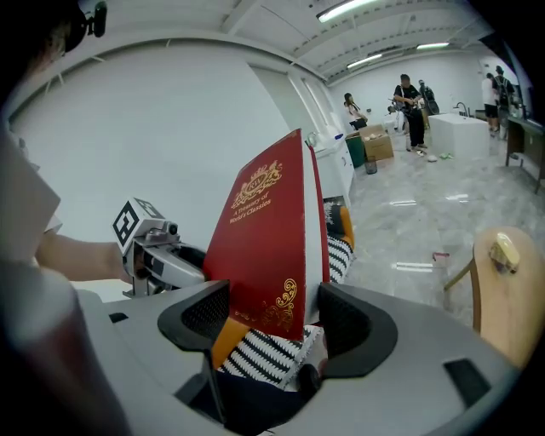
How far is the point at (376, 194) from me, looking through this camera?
Estimated at 140.1cm.
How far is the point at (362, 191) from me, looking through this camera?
Estimated at 160.9cm.
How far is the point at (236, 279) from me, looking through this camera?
Estimated at 9.8cm.
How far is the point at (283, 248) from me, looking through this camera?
Estimated at 8.6cm.
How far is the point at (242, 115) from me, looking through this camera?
Estimated at 101.2cm.
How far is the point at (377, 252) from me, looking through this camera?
Estimated at 88.5cm.
